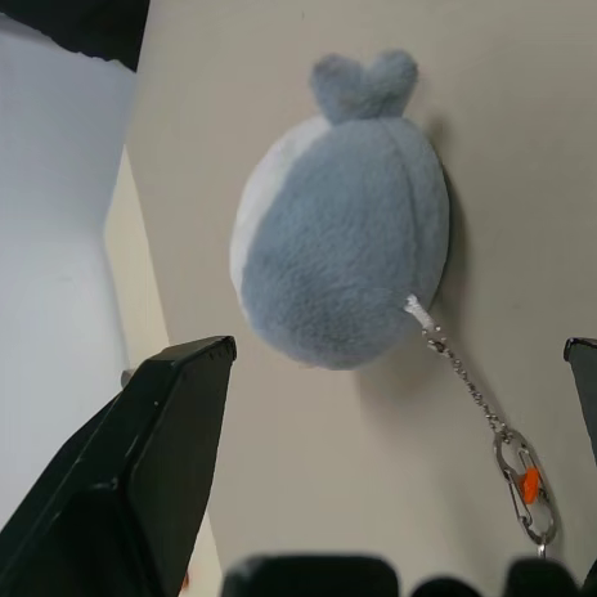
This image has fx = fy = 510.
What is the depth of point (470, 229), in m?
0.165
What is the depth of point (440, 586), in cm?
5.7
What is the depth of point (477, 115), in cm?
16.0
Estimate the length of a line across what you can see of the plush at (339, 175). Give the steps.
Actual size ≈ 9.8 cm
Edges: (339, 57), (339, 368)
Apparent size = 368 − 57 = 311 px
